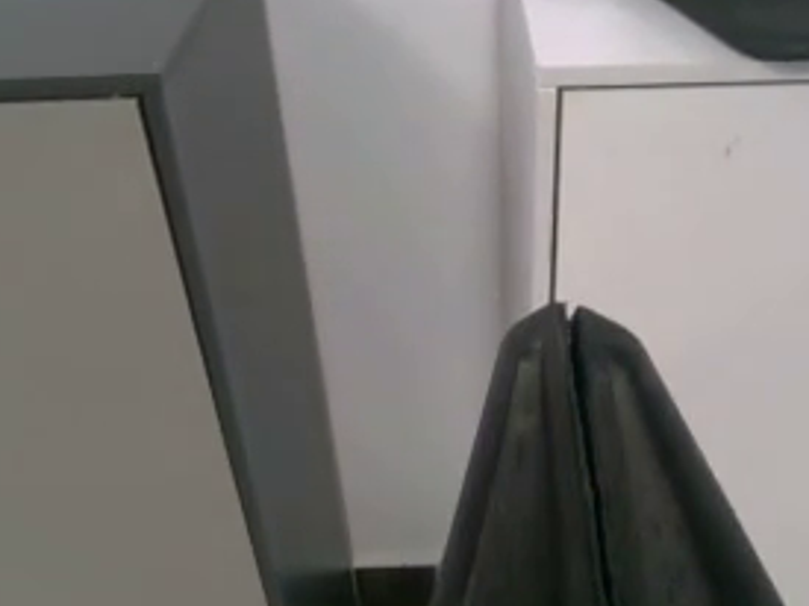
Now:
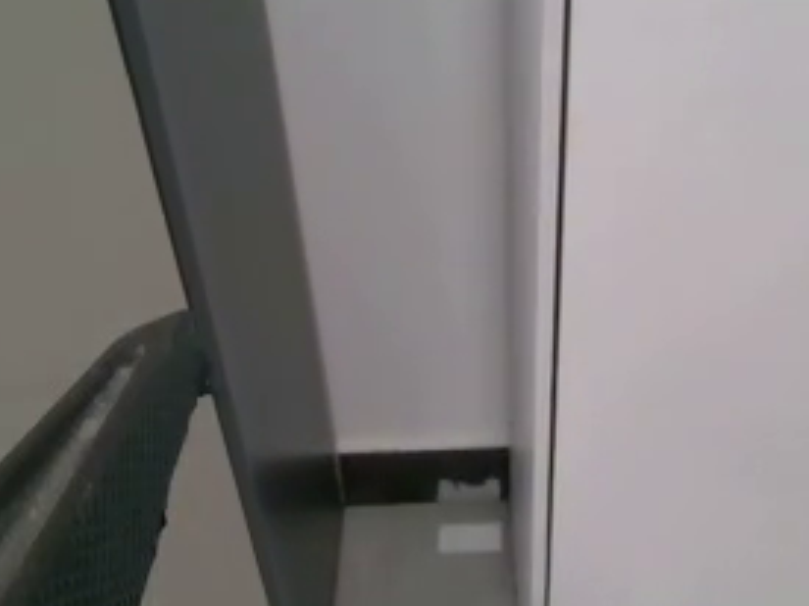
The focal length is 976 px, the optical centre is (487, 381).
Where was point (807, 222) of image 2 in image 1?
[742, 470]
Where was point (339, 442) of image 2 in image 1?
[355, 558]
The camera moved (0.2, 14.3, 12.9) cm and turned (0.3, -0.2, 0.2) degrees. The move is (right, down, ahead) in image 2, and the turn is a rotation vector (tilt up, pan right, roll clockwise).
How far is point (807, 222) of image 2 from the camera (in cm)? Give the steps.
Same point in image 1: (742, 470)
Lens distortion: small
With the camera's turn undone = (742, 470) rotated by (-0.3, 0.2, -0.2) degrees = (746, 474)
Disparity in y = 474 - 222 = 252 px
Pixels from centre = 474 - 381 = 93 px
Depth = (focal length * move down - pixels from centre * move ahead) / disparity = (976 * 14.3 - 93 * 12.9) / 252 = (13956.8 - 1199.7) / 252 = 12757.1 / 252 = 50.6 cm
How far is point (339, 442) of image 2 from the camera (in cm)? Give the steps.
Same point in image 1: (355, 558)
Lens distortion: small
With the camera's turn undone = (355, 558) rotated by (-0.3, 0.2, -0.2) degrees = (359, 564)
Disparity in y = 564 - 442 = 122 px
Pixels from centre = 564 - 381 = 183 px
Depth = (focal length * move down - pixels from centre * move ahead) / disparity = (976 * 14.3 - 183 * 12.9) / 122 = (13956.8 - 2360.7) / 122 = 11596.1 / 122 = 95.0 cm
